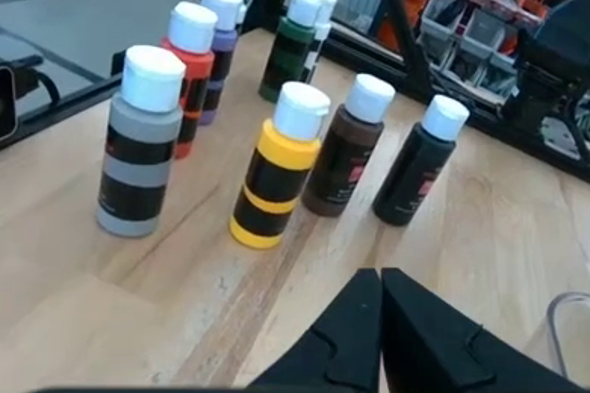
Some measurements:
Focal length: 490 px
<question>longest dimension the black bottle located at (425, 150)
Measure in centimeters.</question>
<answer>10.2</answer>
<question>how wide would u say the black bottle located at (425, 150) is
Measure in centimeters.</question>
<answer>3.1</answer>
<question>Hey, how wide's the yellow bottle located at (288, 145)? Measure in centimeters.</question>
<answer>3.0</answer>
